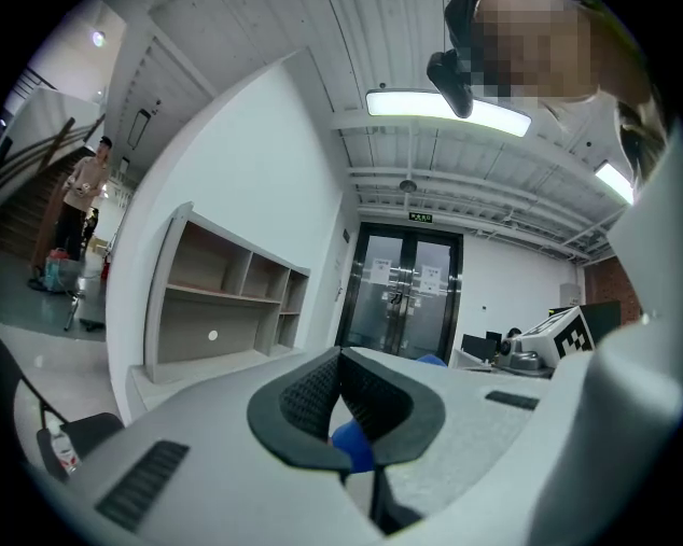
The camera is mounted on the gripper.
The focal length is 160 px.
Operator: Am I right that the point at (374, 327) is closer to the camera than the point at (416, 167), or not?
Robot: no
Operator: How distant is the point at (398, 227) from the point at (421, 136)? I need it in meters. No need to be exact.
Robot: around 1.7 m
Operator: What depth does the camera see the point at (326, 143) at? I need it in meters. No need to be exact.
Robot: around 1.3 m
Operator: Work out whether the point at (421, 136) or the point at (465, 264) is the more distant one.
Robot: the point at (465, 264)
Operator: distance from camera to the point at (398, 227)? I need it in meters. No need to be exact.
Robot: around 2.8 m
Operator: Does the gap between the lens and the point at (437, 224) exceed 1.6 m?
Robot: yes
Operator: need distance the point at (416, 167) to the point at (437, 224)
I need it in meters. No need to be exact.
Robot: around 1.3 m
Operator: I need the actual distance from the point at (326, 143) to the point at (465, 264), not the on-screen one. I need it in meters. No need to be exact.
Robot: around 2.7 m
